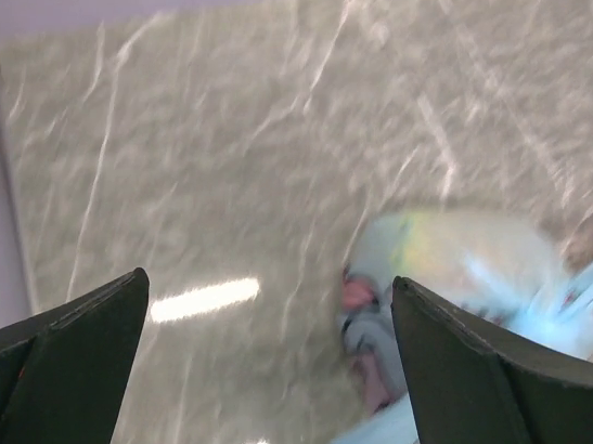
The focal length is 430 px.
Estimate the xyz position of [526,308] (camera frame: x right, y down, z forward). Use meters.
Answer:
(0.172, 0.065, 0.318)

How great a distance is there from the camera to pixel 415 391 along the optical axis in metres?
0.12

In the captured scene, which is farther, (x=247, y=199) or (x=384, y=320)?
(x=247, y=199)

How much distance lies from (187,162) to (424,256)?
0.27 m

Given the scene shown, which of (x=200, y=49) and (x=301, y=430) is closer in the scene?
(x=301, y=430)

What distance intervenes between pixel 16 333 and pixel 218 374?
1.149 feet

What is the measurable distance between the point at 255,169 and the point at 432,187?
0.20 m

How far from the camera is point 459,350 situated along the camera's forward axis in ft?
0.30

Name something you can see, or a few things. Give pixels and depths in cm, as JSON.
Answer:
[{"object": "blurred bag", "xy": [461, 258], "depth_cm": 33.9}]

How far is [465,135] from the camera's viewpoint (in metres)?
0.52

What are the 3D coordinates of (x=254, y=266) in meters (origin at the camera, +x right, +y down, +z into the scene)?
(-0.044, 0.047, 0.444)

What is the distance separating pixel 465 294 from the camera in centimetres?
32.8

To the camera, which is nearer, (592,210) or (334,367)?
(334,367)

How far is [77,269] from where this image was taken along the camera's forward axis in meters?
0.42

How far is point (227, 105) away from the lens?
0.48m

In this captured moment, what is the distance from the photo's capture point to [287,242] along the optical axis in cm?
45.5

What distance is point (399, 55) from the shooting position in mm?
528

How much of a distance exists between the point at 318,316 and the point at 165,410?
0.577 feet
